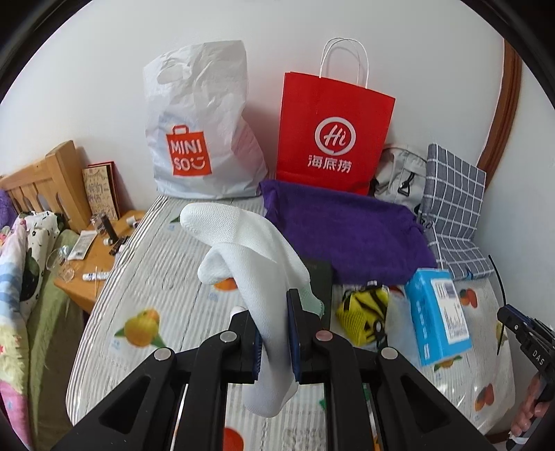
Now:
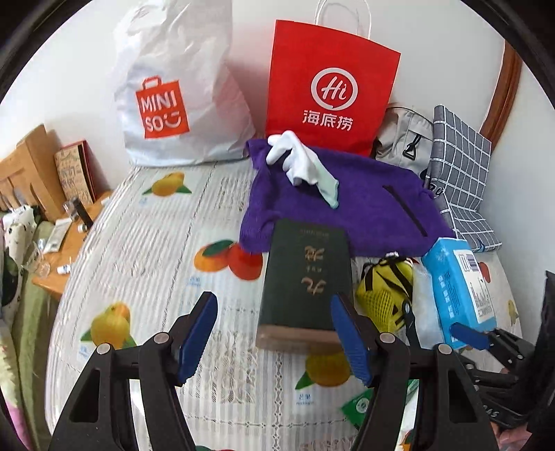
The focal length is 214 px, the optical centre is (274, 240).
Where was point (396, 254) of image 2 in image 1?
[375, 282]
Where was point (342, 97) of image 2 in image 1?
[342, 143]
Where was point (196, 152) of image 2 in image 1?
[217, 190]
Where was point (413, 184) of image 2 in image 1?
[405, 219]
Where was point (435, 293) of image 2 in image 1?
[413, 317]
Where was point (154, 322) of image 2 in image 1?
[179, 325]
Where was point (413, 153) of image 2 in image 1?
[407, 190]
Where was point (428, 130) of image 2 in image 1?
[422, 168]
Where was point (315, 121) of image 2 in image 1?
[318, 165]
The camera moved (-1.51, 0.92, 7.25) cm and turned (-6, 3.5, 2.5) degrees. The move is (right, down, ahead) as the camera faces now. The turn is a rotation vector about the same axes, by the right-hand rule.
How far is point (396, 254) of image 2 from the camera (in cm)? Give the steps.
In image 1: (375, 282)
Lens distortion: too large to triangulate
Depth by eye ≈ 23.7 cm
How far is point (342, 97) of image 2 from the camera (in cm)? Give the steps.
In image 1: (342, 143)
Lens distortion: too large to triangulate
Depth by eye ≈ 30.5 cm
